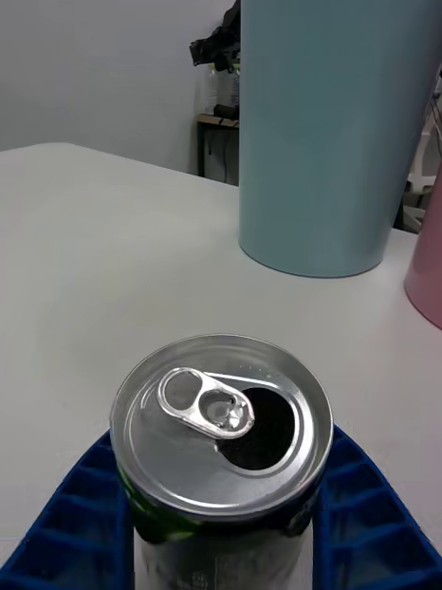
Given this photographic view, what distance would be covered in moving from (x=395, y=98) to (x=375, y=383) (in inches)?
7.57

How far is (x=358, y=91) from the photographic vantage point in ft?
0.814

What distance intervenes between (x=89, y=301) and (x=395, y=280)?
0.266 m

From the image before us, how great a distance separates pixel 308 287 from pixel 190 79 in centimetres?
163.7

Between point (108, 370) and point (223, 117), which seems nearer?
point (108, 370)

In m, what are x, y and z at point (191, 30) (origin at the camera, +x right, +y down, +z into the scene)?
(-0.125, -1.107, 1.558)

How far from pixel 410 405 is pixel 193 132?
178.4 cm

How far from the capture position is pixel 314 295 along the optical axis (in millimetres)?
311

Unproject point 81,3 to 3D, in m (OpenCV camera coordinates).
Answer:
(-0.448, -0.936, 1.193)

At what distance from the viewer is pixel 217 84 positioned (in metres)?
1.760

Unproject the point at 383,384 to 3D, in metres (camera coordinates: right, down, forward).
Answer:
(0.101, 0.056, 0.230)

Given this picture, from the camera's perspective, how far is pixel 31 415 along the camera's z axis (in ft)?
0.685

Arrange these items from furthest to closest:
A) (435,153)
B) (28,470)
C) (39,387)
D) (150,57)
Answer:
(435,153) > (150,57) > (39,387) > (28,470)

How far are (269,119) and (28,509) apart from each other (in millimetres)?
285

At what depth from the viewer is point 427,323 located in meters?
0.281

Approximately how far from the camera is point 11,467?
0.601 feet

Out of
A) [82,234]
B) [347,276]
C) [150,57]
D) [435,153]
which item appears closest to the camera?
[347,276]

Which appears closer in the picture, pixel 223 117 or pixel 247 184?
pixel 247 184

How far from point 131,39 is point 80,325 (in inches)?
57.86

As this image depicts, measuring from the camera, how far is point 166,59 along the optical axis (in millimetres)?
1510

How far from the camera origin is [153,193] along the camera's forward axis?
1.679 ft

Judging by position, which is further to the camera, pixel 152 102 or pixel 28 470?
pixel 152 102

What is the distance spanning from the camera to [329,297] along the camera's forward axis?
30.9cm
